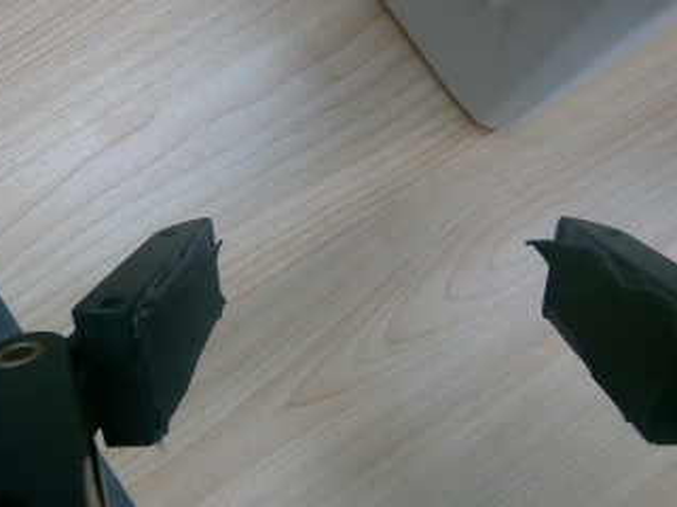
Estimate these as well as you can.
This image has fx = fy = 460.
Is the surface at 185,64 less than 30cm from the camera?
yep
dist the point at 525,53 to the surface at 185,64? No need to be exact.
14cm
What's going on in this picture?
A pair of dark gripper fingers is spread open over a light wood-grain surface, with the corner of a grey object poking in at the top right.
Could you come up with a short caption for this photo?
Open gripper above a wooden surface
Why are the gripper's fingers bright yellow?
They aren't yellow; they're black.
